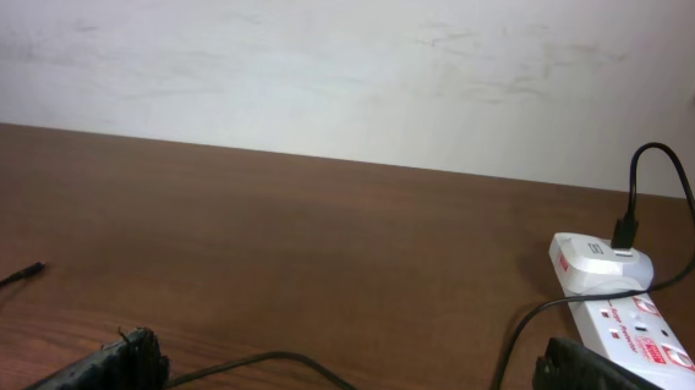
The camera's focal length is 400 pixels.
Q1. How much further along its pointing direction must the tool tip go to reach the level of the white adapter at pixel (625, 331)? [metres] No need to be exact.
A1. 0.16 metres.

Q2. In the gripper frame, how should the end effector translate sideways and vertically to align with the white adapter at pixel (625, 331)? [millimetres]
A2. 206 millimetres right, 141 millimetres down.

